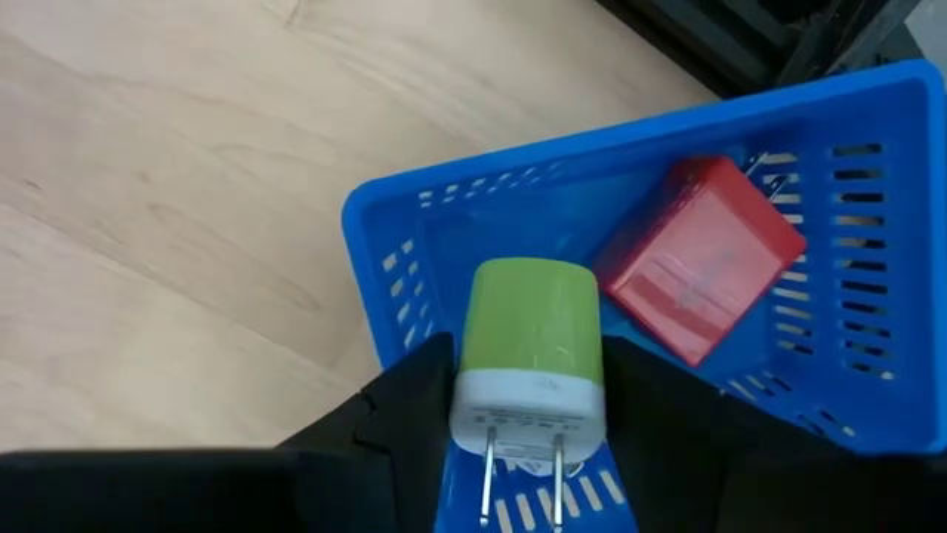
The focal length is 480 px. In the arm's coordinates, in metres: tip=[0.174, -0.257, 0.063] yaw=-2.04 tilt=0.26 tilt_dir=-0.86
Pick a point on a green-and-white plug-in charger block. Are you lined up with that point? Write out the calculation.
Green-and-white plug-in charger block: at (528, 354)
Spot straight below the gripper: (522, 350)
Offset right in the image ≈ -0.003 m
Offset up in the image ≈ 0.006 m
Image right, in the arm's axes = (cos(yaw), sin(yaw)) = (cos(-2.04), sin(-2.04)) = (-0.452, -0.892)
Image up, in the arm's axes = (-sin(yaw), cos(yaw)) = (0.892, -0.452)
Move = offset right · image right + offset up · image up = -0.003 · (-0.452, -0.892) + 0.006 · (0.892, -0.452) = (0.007, 0.000) m
Target = tip + move = (0.174, -0.257) + (0.007, 0.000) = (0.181, -0.257) m
Distance to move = √(0.007² + 0.000²) = 0.007 m
Lined up (within 0.02 m)? 0.007 < 0.02, so yes
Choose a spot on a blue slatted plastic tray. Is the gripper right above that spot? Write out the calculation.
Blue slatted plastic tray: at (830, 282)
Spot straight below the gripper: (522, 350)
Offset right in the image ≈ 0.111 m
Offset up in the image ≈ 0.009 m
Image right, in the arm's axes = (cos(yaw), sin(yaw)) = (cos(-2.04), sin(-2.04)) = (-0.452, -0.892)
Image up, in the arm's axes = (-sin(yaw), cos(yaw)) = (0.892, -0.452)
Move = offset right · image right + offset up · image up = 0.111 · (-0.452, -0.892) + 0.009 · (0.892, -0.452) = (-0.042, -0.103) m
Target = tip + move = (0.174, -0.257) + (-0.042, -0.103) = (0.132, -0.360) m
Distance to move = √((-0.042)² + (-0.103)²) = 0.111 m
Lined up (within 0.02 m)? 0.111 ≥ 0.02, so no
